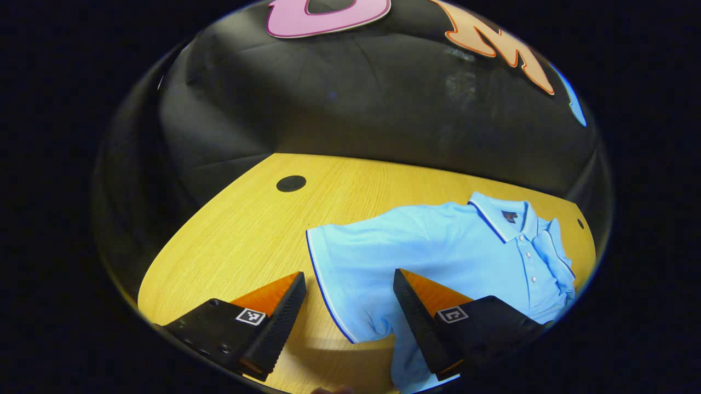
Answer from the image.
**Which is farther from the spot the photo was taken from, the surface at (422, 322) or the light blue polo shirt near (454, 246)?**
light blue polo shirt near (454, 246)

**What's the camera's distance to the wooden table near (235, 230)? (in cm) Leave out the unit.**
18.6

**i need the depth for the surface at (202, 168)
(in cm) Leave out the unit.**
38.7

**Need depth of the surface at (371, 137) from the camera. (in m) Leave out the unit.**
0.310

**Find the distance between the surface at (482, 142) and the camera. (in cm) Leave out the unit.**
25.7

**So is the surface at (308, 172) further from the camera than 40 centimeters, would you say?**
no

